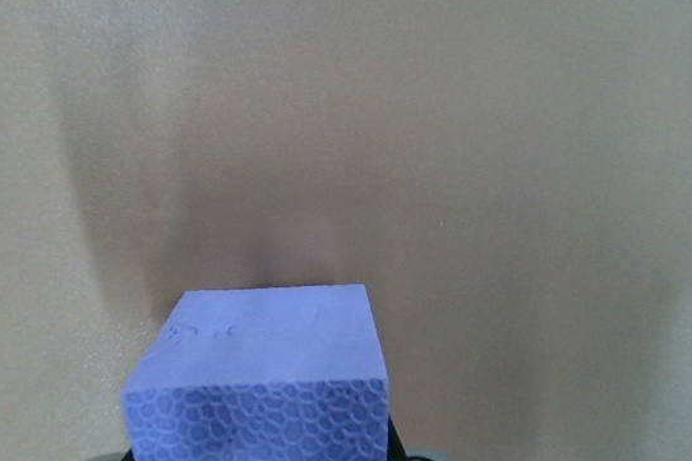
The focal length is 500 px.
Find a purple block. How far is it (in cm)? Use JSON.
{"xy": [257, 397], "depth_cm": 10.8}
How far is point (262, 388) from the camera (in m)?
0.108
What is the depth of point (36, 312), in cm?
15.9
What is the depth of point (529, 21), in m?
0.148
